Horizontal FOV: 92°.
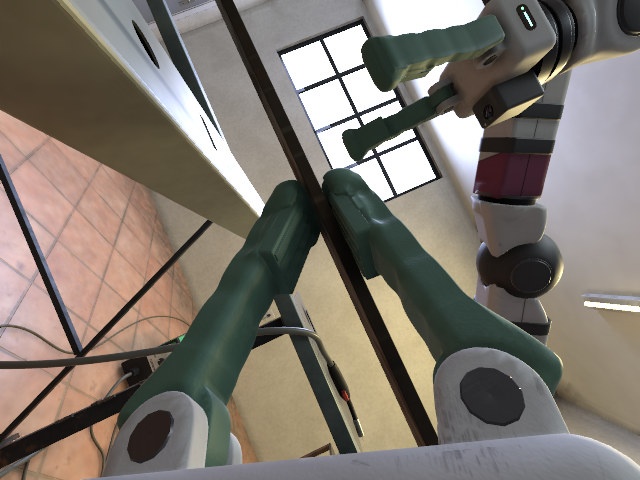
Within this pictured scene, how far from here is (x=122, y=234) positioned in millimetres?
2063

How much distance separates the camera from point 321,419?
267.1cm

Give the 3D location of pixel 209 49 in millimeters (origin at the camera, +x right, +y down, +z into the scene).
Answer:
(-1065, -1836, 3007)

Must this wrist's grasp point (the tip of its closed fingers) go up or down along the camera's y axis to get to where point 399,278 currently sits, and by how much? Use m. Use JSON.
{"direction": "down", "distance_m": 0.026}

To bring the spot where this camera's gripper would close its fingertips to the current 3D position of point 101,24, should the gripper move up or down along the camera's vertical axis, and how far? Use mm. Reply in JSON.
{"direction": "up", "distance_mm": 43}

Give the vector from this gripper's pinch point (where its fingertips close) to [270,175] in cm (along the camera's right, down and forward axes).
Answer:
(-45.9, -58.2, 275.6)

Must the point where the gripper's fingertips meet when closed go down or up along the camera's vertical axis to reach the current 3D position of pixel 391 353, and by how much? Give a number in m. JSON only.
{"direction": "down", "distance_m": 0.054}

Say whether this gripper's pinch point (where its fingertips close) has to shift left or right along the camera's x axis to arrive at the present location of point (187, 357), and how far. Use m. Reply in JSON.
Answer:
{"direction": "left", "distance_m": 0.033}

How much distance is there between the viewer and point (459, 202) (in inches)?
114.99

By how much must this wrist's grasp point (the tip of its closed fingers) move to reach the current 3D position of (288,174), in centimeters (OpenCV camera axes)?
(-29.3, -59.2, 276.2)

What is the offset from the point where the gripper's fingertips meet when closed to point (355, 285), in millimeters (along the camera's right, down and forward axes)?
(12, 32, -25)

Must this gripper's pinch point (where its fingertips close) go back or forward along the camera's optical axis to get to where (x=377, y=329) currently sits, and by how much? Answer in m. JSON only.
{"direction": "back", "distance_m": 0.028}

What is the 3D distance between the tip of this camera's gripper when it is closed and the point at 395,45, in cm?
11.0

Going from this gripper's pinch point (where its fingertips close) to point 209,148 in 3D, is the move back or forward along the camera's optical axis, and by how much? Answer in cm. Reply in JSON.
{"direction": "forward", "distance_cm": 5.2}

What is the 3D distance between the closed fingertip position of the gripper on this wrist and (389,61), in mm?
99

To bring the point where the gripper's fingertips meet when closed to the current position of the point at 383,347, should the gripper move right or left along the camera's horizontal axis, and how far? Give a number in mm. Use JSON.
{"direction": "right", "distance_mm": 21}

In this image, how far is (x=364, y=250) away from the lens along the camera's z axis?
100mm

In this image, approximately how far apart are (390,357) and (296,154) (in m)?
0.081
